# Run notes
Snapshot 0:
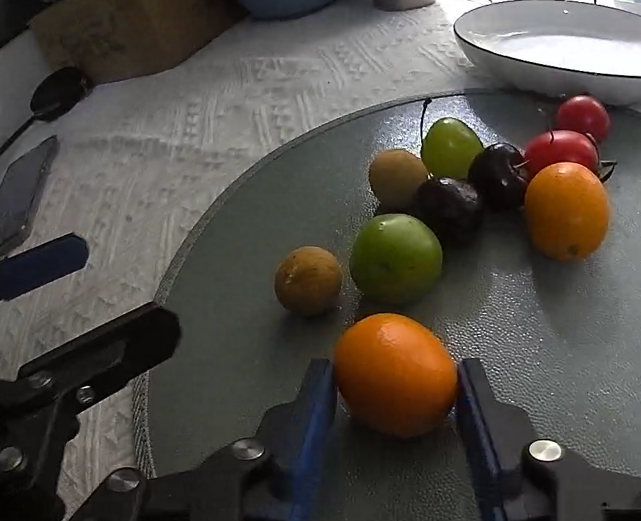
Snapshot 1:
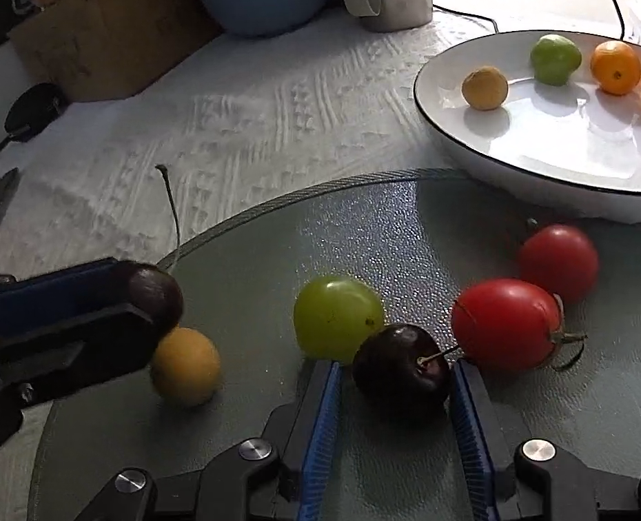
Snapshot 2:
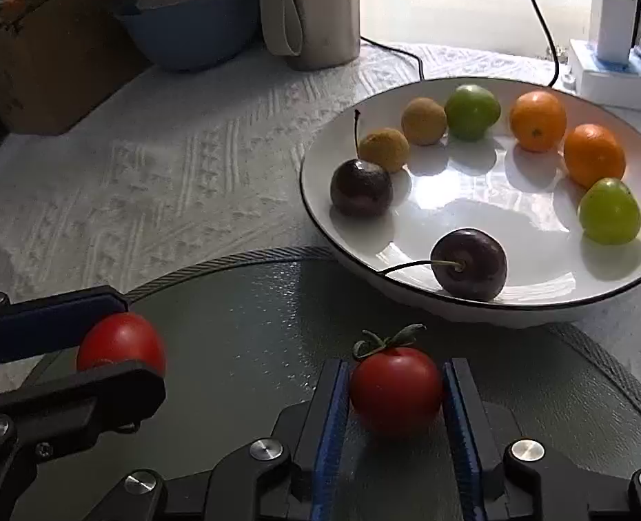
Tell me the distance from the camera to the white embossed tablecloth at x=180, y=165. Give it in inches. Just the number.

10.8

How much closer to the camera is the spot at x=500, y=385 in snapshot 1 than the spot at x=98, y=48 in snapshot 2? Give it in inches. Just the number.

9.5

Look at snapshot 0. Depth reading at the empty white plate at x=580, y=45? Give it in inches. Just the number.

9.9

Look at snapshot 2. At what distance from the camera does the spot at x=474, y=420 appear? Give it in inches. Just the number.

3.4

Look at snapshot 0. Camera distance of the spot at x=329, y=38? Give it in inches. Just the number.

14.5

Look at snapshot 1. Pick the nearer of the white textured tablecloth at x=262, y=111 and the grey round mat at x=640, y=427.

grey round mat

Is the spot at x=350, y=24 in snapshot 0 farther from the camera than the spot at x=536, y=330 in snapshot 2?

Yes.

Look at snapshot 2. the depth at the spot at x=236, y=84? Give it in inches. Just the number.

13.7

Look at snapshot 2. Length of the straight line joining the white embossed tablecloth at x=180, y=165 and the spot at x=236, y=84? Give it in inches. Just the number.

4.6

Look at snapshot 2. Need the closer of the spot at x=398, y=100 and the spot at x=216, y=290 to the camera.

spot at x=216, y=290

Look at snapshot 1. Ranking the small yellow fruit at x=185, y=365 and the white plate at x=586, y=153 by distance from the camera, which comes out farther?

white plate

